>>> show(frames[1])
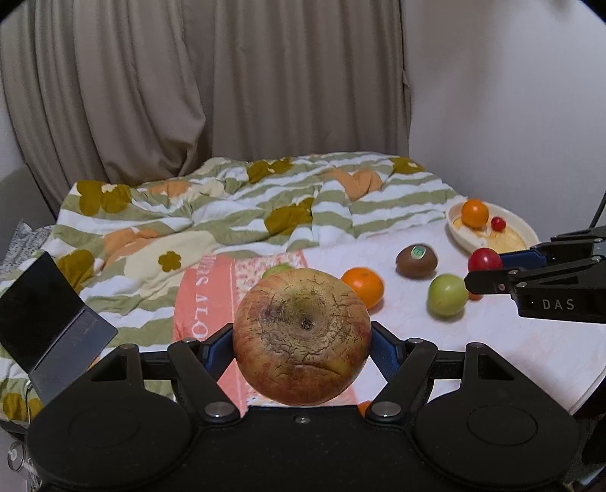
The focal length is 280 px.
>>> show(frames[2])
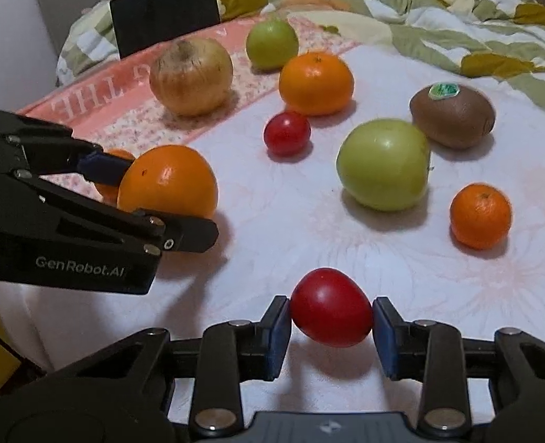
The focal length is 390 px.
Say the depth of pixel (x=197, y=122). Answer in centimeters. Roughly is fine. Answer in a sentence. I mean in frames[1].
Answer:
It's about 111 cm away.
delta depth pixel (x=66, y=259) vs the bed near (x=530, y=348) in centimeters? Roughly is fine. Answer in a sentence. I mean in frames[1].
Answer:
Pixel (x=66, y=259) is 42 cm farther back.
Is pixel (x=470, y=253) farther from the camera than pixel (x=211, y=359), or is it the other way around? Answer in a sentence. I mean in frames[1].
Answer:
That's pixel (x=470, y=253).
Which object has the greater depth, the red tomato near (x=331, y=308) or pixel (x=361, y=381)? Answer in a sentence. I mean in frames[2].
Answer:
Pixel (x=361, y=381) lies farther out.
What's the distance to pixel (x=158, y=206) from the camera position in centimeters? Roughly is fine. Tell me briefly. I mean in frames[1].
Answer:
Around 93 cm.
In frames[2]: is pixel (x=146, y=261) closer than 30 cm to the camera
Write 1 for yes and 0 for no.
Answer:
1
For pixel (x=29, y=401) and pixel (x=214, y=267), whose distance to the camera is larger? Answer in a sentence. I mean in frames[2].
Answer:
My answer is pixel (x=214, y=267).
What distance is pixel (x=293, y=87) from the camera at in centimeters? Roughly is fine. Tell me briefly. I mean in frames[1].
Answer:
Estimated at 124 cm.
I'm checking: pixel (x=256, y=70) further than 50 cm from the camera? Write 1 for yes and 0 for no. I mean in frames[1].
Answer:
1
